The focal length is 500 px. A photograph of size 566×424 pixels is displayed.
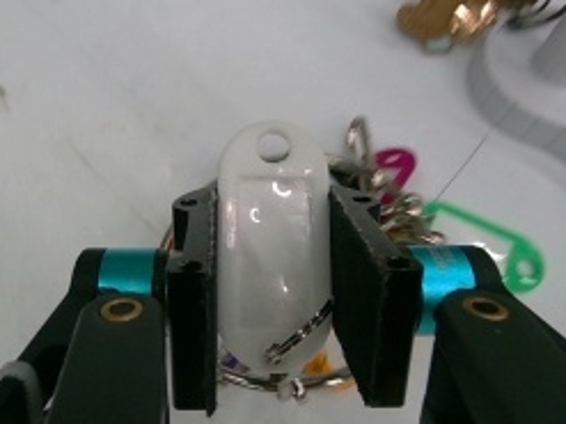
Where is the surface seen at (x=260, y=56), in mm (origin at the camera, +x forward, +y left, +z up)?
(217, 10, 68)

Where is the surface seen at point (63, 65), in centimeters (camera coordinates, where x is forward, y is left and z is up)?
(21.1, 9.8, 6.5)

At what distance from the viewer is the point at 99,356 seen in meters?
0.058

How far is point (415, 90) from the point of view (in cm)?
21.4

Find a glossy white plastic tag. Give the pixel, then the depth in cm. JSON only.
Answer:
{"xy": [271, 244], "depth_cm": 9.5}

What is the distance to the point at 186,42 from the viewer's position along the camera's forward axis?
0.717 feet

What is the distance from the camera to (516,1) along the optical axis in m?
0.209

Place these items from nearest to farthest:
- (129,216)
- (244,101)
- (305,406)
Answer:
1. (305,406)
2. (129,216)
3. (244,101)

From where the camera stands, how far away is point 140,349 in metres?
0.060

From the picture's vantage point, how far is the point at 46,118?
0.199m

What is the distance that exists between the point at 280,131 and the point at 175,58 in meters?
0.129

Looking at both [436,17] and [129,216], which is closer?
[129,216]

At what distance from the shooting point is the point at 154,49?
0.216m

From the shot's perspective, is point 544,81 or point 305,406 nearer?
point 305,406

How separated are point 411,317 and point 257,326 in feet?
0.095

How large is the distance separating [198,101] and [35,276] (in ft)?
0.311

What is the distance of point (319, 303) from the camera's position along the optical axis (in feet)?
0.308

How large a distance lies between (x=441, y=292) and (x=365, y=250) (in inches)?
0.54
